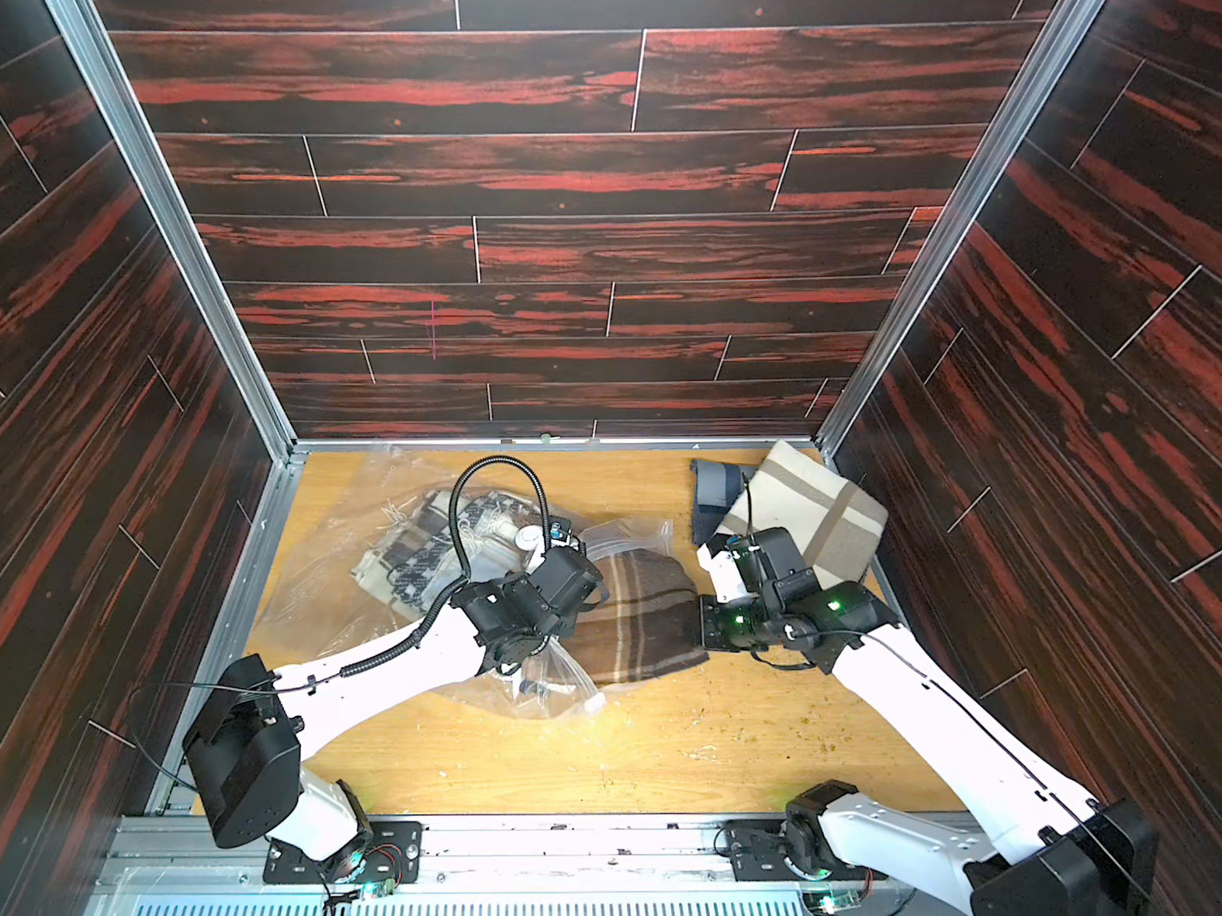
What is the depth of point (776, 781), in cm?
81.6
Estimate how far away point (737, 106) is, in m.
0.76
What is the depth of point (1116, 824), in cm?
39.1
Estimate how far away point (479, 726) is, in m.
0.86
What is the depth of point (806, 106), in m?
0.75
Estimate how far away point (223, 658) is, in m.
0.95
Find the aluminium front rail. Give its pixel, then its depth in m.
(484, 865), 0.750 m
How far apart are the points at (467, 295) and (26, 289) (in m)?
0.57
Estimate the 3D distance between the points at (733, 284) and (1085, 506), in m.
0.56
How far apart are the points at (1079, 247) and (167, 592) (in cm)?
131.4
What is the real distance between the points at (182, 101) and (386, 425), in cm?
61.7
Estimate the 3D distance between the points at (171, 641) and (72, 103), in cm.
73.9
